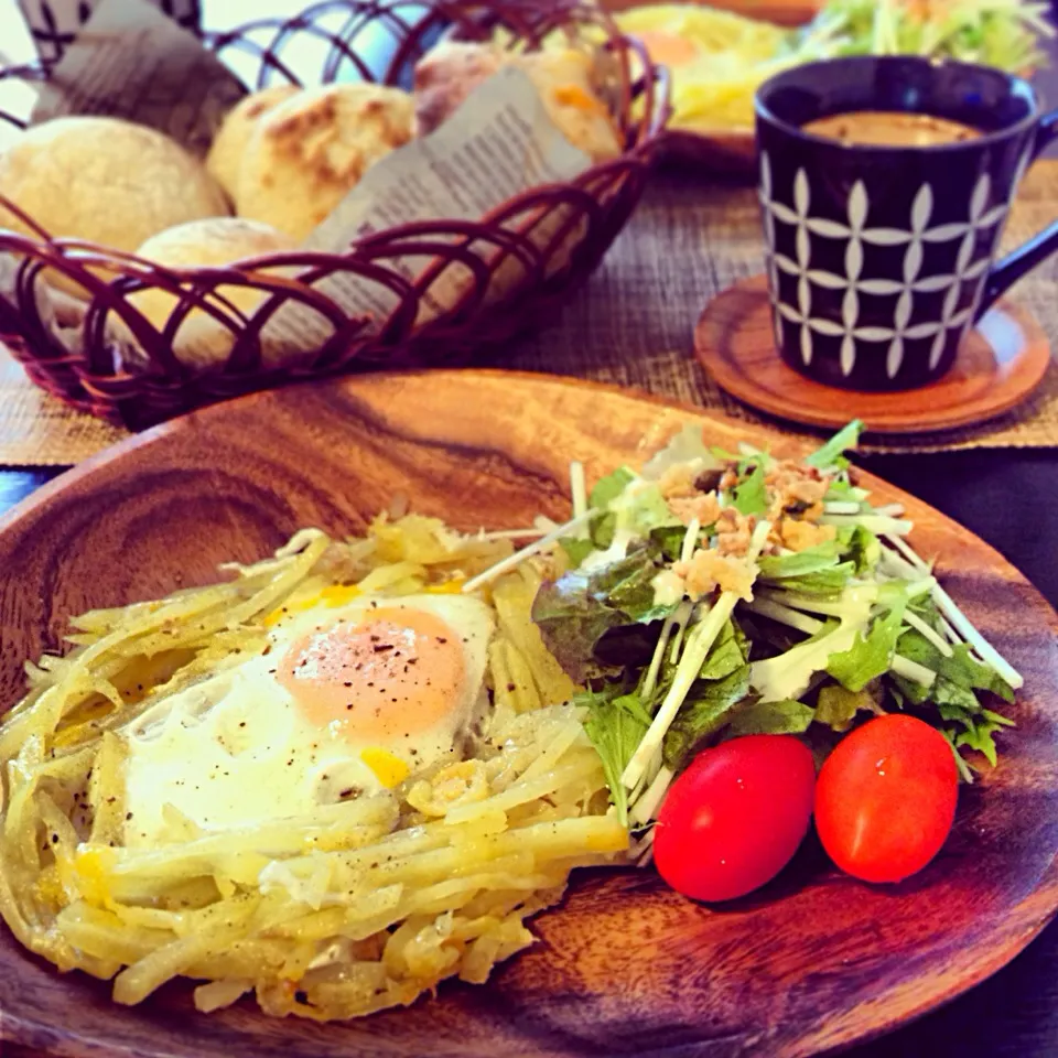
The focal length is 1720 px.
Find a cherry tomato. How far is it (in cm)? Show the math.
Location: (886, 799)
Endpoints: (860, 876), (915, 718)
Span in the image = sqrt((915 - 860)^2 + (876 - 718)^2) = 167 px
True span ≈ 3.6 cm
Distance = focal length * true span / span in the image = 1720 * 3.6 / 167 = 37.1 cm
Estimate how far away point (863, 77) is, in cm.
52.1
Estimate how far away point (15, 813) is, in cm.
37.6
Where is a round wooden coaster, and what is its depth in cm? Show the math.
Location: (906, 411)
Endpoints: (698, 358), (1038, 381)
Span in the image = sqrt((1038 - 698)^2 + (381 - 358)^2) = 341 px
True span ≈ 10.3 cm
Distance = focal length * true span / span in the image = 1720 * 10.3 / 341 = 52.0 cm
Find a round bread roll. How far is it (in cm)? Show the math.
Location: (319, 152)
Endpoints: (239, 214), (400, 90)
Span in the image = sqrt((400 - 239)^2 + (214 - 90)^2) = 203 px
True span ≈ 6.3 cm
Distance = focal length * true span / span in the image = 1720 * 6.3 / 203 = 53.4 cm
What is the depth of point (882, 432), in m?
0.496
